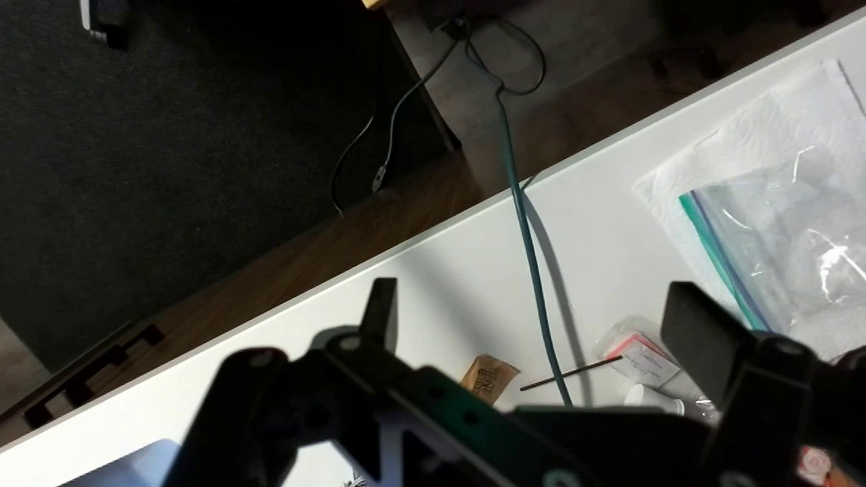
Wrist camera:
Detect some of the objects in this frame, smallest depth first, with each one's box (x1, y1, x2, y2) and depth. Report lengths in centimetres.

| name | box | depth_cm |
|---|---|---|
| white paper towel | [635, 60, 866, 356] | 43.6 |
| clear plastic zip bag | [680, 146, 866, 356] | 47.5 |
| small clear plastic bag | [593, 316, 680, 388] | 53.4 |
| brown paper packet | [460, 354, 520, 405] | 56.9 |

